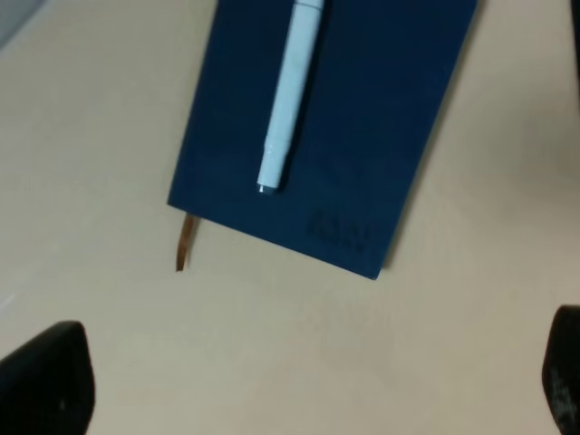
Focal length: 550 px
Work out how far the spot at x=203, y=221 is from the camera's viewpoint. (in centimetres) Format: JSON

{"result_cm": 39.3}

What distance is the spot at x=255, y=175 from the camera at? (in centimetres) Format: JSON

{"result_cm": 37.0}

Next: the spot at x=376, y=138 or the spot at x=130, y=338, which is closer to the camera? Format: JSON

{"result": "spot at x=376, y=138"}

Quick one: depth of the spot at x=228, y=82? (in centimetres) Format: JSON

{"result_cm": 36.8}

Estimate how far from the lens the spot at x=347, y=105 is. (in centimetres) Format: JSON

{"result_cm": 35.2}

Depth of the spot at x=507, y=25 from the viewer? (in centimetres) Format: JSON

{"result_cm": 34.0}

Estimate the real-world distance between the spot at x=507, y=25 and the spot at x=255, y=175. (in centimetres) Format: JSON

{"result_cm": 18.2}

